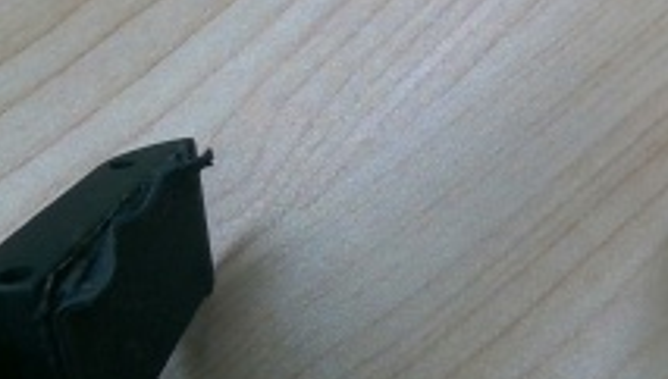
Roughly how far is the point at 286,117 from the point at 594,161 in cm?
5.0

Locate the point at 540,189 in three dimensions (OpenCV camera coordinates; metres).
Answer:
(0.033, 0.000, 0.103)

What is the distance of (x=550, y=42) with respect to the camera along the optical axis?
0.114 metres

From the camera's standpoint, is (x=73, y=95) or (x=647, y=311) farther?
(x=73, y=95)

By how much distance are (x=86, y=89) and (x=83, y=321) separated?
6.3 cm

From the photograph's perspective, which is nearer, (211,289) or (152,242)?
(152,242)

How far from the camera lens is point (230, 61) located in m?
0.120

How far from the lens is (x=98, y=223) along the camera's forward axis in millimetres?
75

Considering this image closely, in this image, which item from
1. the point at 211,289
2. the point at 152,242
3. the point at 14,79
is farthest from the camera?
the point at 14,79

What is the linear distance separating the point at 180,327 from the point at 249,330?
0.016m

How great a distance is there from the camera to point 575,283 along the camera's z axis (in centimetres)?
9.7

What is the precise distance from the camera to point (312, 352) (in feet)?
0.321

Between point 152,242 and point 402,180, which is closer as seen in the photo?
point 152,242

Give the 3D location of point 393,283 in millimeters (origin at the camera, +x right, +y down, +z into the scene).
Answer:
(9, 14, 100)

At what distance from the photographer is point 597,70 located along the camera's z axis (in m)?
0.111

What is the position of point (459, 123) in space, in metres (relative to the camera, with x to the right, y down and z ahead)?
(0.021, -0.011, 0.110)

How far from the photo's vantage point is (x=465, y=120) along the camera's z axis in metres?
0.110

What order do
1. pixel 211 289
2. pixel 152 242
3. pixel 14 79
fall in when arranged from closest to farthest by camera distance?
pixel 152 242 < pixel 211 289 < pixel 14 79

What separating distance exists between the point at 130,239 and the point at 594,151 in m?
0.070

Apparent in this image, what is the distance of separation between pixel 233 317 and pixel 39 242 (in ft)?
0.114

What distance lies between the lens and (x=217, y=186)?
111 millimetres

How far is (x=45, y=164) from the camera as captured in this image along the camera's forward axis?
0.380 feet
